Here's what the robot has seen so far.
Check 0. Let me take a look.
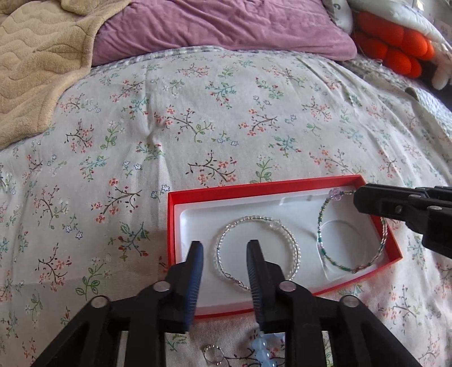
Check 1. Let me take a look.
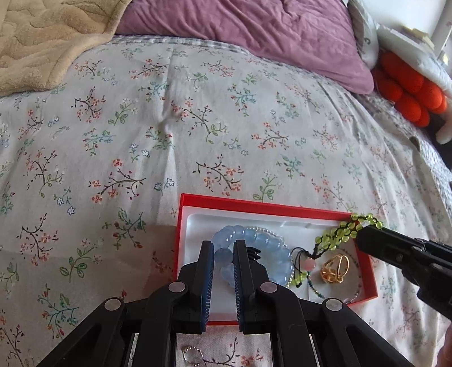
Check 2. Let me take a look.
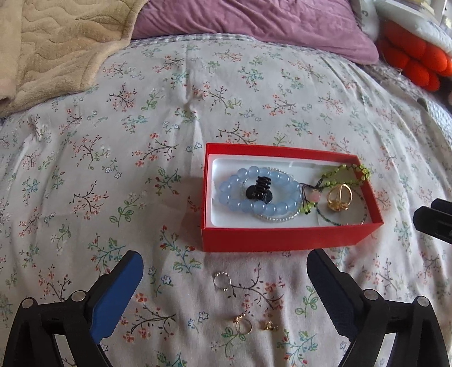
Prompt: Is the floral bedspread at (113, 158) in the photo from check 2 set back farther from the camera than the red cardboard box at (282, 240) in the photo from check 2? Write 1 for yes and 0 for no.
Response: 1

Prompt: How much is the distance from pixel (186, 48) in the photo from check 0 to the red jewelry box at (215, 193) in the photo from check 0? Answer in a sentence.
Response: From pixel (186, 48) in the photo from check 0 to the red jewelry box at (215, 193) in the photo from check 0 it is 40.6 centimetres.

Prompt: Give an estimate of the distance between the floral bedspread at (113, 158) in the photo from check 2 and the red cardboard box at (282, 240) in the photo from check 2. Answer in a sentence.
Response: distance from the floral bedspread at (113, 158) in the photo from check 2 to the red cardboard box at (282, 240) in the photo from check 2 is roughly 23.0 centimetres

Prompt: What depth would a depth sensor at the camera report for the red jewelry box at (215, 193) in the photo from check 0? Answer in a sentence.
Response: The camera sees the red jewelry box at (215, 193) in the photo from check 0 at a depth of 15.9 centimetres.

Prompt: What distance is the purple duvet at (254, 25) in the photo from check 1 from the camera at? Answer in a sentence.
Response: The distance from the camera to the purple duvet at (254, 25) in the photo from check 1 is 40.2 centimetres.

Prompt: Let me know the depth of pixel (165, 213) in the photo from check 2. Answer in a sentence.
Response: The distance between the lens and pixel (165, 213) in the photo from check 2 is 21.0 centimetres.

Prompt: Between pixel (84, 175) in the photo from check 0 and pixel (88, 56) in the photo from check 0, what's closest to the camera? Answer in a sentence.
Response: From the camera's viewpoint, the closer of pixel (84, 175) in the photo from check 0 and pixel (88, 56) in the photo from check 0 is pixel (84, 175) in the photo from check 0.

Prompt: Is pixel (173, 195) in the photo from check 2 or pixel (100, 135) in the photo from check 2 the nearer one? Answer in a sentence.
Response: Measured from the camera, the closer of pixel (173, 195) in the photo from check 2 and pixel (100, 135) in the photo from check 2 is pixel (173, 195) in the photo from check 2.

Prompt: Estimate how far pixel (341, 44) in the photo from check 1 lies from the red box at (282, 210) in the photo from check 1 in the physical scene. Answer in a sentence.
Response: The Euclidean distance from the red box at (282, 210) in the photo from check 1 to pixel (341, 44) in the photo from check 1 measures 64.2 centimetres.

